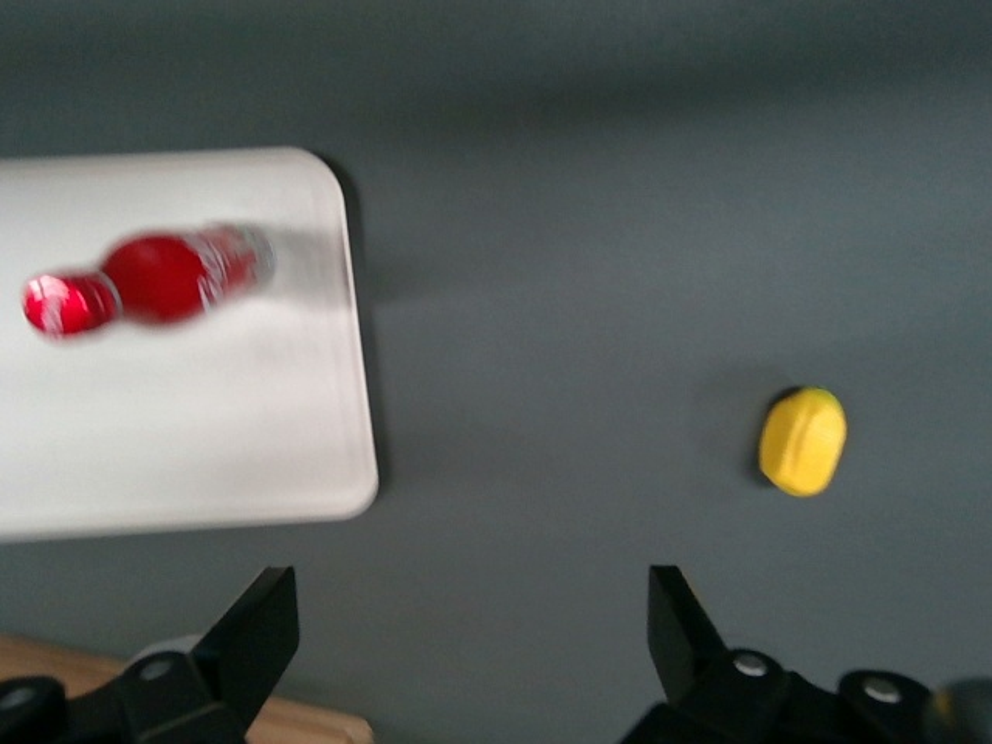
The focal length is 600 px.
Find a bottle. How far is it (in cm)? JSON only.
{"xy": [157, 278], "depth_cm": 27.4}
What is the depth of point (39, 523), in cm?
45.6
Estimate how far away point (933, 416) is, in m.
0.466
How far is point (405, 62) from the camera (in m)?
0.378
